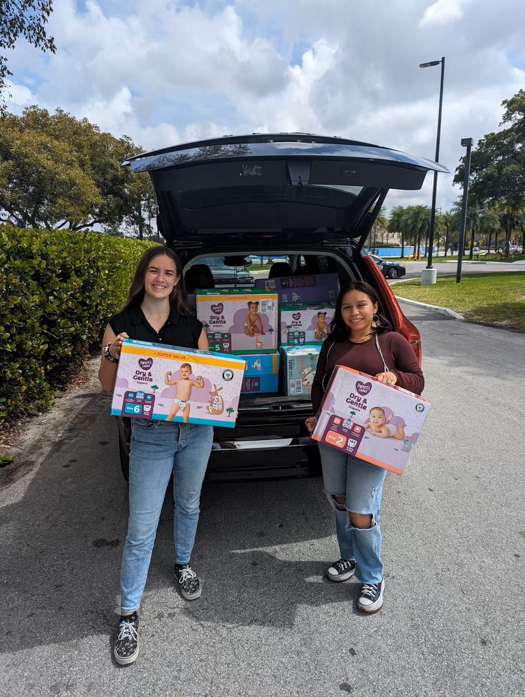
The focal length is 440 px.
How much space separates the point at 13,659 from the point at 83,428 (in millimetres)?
2577

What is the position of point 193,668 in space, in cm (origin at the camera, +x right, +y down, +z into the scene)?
(-29, 132, 183)

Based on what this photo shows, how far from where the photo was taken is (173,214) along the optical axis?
304 cm

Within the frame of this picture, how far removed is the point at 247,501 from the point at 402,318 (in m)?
1.63

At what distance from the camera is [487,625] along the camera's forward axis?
203cm

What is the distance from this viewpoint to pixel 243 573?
2377 millimetres

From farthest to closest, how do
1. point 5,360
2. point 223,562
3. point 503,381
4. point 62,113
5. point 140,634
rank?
point 62,113 > point 503,381 > point 5,360 > point 223,562 > point 140,634

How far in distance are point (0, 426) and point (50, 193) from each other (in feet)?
66.1

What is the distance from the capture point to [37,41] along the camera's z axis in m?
7.24

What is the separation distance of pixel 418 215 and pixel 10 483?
2386 inches

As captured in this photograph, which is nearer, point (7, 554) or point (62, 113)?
point (7, 554)

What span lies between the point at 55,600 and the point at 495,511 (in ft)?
8.71

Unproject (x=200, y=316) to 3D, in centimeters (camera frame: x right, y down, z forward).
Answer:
(-41, -21, 297)

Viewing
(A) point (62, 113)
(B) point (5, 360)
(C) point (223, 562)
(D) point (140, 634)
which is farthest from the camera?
(A) point (62, 113)

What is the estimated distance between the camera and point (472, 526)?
9.04 feet

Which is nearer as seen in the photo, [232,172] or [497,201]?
[232,172]

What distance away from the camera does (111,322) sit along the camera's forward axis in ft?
6.63

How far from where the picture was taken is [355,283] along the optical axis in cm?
212

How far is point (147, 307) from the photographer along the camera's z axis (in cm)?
207

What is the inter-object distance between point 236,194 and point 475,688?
108 inches

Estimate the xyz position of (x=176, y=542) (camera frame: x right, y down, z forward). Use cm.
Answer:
(-44, 99, 227)

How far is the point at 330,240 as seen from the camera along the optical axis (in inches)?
137

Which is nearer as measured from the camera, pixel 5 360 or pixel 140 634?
pixel 140 634
